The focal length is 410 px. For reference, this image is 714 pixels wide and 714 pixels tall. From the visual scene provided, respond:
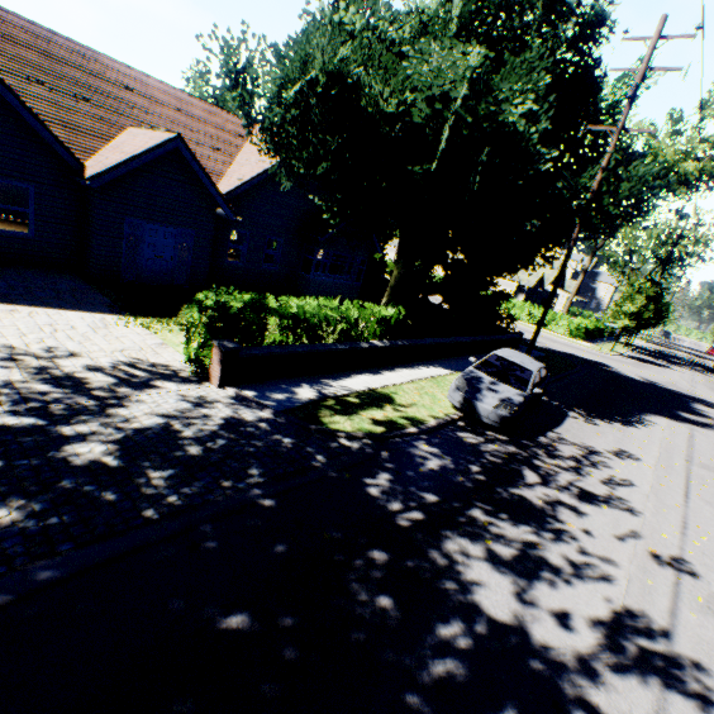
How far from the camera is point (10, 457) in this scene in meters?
5.32

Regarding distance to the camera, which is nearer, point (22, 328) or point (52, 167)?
point (22, 328)

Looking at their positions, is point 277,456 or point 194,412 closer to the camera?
point 277,456

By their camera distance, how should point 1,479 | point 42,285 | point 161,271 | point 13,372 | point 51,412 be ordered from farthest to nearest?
1. point 161,271
2. point 42,285
3. point 13,372
4. point 51,412
5. point 1,479

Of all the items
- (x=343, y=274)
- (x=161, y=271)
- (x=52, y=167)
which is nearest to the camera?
(x=52, y=167)

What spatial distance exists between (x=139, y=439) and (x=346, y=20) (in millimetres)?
14437

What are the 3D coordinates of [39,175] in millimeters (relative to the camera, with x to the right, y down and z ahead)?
(-9972, -5700, 13374)

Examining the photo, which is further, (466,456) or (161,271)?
(161,271)

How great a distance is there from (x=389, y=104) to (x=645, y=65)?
323 inches

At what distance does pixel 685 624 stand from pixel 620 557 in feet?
3.95

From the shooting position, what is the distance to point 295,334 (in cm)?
1061

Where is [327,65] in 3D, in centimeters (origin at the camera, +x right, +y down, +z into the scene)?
(-74, -761, 1091)

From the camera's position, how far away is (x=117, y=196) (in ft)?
46.2

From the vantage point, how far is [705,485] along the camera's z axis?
1051 centimetres

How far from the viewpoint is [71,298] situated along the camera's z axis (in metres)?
12.0

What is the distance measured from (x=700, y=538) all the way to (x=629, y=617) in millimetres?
4014

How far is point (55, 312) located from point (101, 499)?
779 cm

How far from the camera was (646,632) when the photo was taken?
508 centimetres

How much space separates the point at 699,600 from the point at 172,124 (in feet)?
74.4

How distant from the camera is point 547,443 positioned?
1056 centimetres

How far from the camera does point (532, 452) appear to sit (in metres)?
9.76

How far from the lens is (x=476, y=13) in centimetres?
1488

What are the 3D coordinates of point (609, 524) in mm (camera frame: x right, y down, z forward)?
(4811, 3198, 7415)
